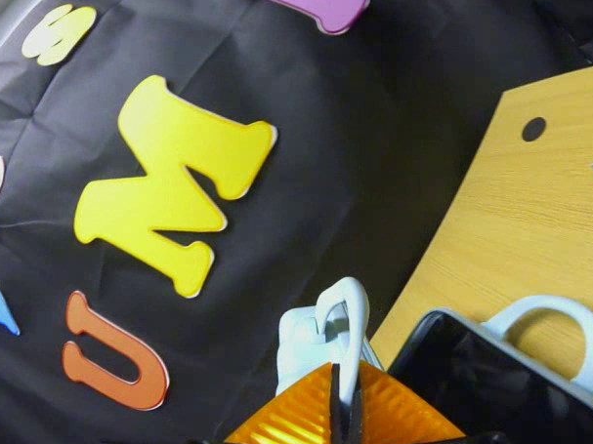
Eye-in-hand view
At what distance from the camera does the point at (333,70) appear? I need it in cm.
around 47.1 centimeters

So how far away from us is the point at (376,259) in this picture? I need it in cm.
around 52.0 centimeters

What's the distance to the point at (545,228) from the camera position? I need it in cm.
around 31.1 centimeters

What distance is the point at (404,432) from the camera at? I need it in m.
around 0.071 meters

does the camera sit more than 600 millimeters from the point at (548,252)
no

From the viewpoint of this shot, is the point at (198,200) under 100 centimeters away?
yes

